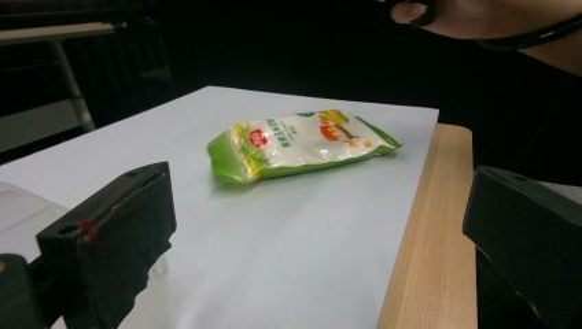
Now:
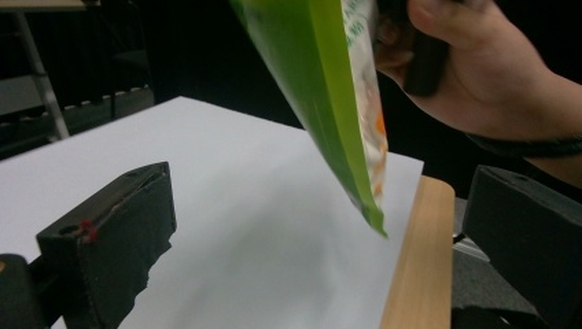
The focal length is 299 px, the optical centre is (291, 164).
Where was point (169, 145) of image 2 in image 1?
[205, 119]
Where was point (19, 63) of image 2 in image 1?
[58, 93]
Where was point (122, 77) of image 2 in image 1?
[146, 96]
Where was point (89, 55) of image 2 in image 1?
[116, 78]
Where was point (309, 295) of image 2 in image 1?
[344, 201]
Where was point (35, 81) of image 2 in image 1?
[72, 104]
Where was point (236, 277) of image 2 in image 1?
[280, 194]
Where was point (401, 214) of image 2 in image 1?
[421, 146]
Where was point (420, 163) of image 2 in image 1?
[435, 111]
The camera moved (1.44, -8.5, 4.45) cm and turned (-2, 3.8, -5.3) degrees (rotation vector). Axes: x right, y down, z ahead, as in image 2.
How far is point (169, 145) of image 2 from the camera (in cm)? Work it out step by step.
In image 1: (205, 119)
Lens distortion: small
Corrected for the turn = (205, 119) rotated by (2, -3.8, 5.3) degrees = (188, 98)
Shift in y = 98 - 145 = -47 px
Pixels from centre = 98 - 164 = -66 px
Depth = (focal length × move down - pixels from centre × move ahead) / shift = (299 × (-8.5) - (-66) × 4.45) / (-47) = (-2541.5 - (-293.7)) / (-47) = -2247.8 / (-47) = 47.8 cm
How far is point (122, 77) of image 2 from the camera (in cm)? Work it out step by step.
In image 1: (146, 96)
Lens distortion: small
Corrected for the turn = (146, 96) rotated by (2, -3.8, 5.3) degrees = (127, 68)
Shift in y = 68 - 77 = -9 px, too small to triangulate
Estimated depth ≈ 224.2 cm
